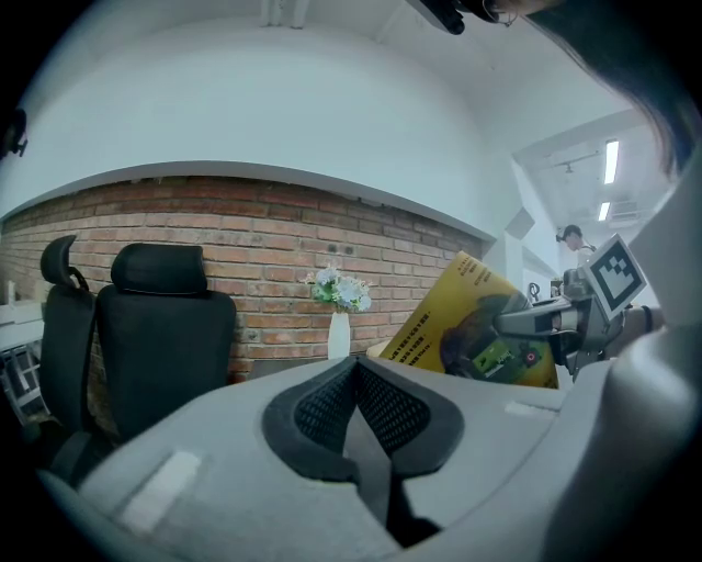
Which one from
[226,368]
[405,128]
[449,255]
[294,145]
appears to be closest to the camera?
[226,368]

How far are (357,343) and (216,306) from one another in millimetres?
551

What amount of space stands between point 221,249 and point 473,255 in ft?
4.71

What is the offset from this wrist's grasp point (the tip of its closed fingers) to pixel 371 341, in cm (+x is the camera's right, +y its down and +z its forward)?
(6.8, 24.5, 59.9)

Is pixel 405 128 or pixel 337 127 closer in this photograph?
pixel 337 127

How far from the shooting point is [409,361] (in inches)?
8.57

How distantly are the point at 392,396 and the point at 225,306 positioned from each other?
1.881ft

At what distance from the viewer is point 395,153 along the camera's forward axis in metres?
0.60

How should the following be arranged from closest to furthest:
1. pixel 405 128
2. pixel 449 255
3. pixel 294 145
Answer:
pixel 294 145 → pixel 405 128 → pixel 449 255

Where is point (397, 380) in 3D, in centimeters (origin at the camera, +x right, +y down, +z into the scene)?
(2.2, 5.2, 7.3)

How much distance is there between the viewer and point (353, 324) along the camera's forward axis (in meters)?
0.68

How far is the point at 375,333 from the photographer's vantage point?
0.72 m

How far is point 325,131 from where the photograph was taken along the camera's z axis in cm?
48.2

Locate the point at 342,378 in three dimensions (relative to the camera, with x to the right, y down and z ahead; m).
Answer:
(-0.007, 0.059, 0.086)

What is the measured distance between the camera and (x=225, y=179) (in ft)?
1.58

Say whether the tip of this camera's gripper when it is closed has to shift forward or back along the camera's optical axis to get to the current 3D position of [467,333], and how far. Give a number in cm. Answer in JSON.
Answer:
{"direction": "forward", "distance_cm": 8.1}

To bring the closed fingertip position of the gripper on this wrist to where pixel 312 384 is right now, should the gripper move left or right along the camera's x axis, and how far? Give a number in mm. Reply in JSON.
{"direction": "left", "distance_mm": 28}

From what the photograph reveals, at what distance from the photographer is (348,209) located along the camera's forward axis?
2.216 feet

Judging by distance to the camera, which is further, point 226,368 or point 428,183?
point 428,183

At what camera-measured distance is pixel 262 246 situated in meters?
0.55

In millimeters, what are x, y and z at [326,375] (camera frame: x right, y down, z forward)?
(-15, 54, 80)

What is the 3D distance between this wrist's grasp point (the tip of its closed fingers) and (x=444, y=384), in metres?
0.06

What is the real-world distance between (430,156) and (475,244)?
0.73 metres

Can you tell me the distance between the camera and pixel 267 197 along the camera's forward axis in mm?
550

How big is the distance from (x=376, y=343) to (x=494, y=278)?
0.62m

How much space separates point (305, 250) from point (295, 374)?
0.57 metres

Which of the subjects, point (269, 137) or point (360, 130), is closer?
point (269, 137)
